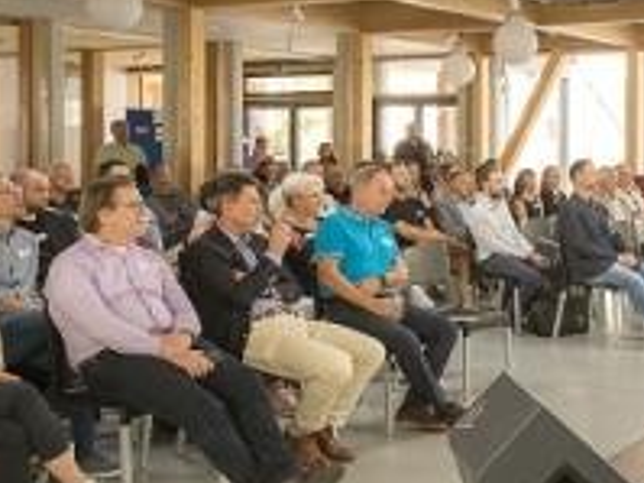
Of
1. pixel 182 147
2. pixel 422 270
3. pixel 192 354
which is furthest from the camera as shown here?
pixel 182 147

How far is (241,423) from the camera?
396 cm

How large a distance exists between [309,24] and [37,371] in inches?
299

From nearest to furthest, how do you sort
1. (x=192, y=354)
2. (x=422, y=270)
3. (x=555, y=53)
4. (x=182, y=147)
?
(x=192, y=354) < (x=422, y=270) < (x=182, y=147) < (x=555, y=53)

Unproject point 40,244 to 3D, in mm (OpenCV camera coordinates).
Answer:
(-1176, 16, 5585)

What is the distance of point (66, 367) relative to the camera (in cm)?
408

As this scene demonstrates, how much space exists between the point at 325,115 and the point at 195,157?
6.59m

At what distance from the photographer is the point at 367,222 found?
5.13m

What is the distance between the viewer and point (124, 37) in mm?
13574

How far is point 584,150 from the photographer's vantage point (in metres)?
15.8

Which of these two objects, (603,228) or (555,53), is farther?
(555,53)

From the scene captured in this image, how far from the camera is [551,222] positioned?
8230mm

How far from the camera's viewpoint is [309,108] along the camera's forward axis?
16666 mm

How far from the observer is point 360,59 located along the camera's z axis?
1198 cm

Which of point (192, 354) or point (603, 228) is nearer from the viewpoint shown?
point (192, 354)

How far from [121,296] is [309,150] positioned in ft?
42.5

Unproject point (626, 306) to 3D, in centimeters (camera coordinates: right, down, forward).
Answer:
(212, 46, 821)

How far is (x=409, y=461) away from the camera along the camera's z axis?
4415 mm

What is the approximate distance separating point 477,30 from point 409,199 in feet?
17.7

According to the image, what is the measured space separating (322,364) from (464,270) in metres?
3.18

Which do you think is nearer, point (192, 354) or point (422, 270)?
point (192, 354)

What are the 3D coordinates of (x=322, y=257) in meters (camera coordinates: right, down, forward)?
(0.01, 0.07, 5.01)

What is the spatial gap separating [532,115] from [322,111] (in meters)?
3.46
